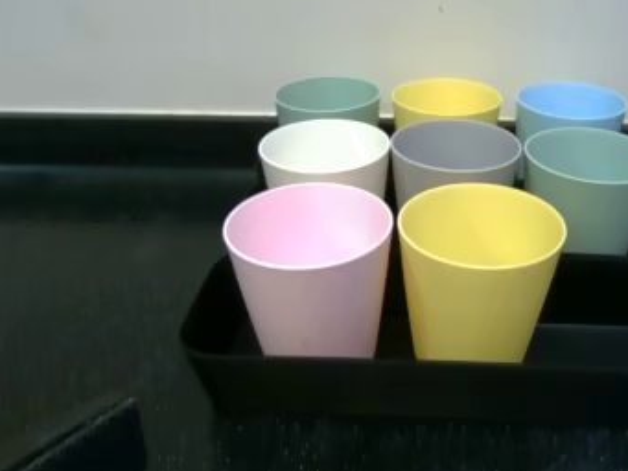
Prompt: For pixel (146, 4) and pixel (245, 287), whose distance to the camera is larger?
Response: The more distant is pixel (146, 4).

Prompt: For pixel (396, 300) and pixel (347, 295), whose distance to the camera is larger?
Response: The more distant is pixel (396, 300).

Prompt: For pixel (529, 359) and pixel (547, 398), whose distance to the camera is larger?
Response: The more distant is pixel (529, 359).

